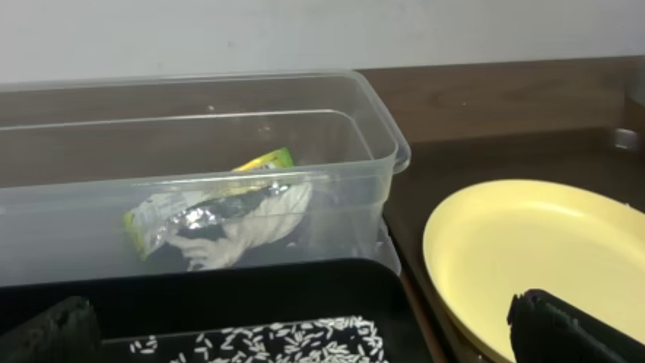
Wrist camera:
<question>I want to know how far the spot at 256,362 is from the camera.
a: 10.4 inches
b: 5.0 inches
c: 21.4 inches
d: 44.4 inches</question>
<answer>a</answer>
<question>What is the depth separation between the spot at 225,267 and the spot at 421,91, the farther of the two?
a: 2.5 inches
b: 11.5 inches
c: 5.3 inches</question>
<answer>b</answer>
<question>Say the depth of the spot at 564,354.
a: 5.6 inches
b: 19.6 inches
c: 10.4 inches
d: 3.0 inches</question>
<answer>d</answer>
<question>At what distance from the camera does the spot at 393,201 appear?
a: 15.2 inches
b: 31.2 inches
c: 3.6 inches
d: 7.4 inches</question>
<answer>a</answer>
<question>For this image, determine the depth of the spot at 346,166.
a: 16.6 inches
b: 5.8 inches
c: 28.2 inches
d: 9.8 inches</question>
<answer>d</answer>
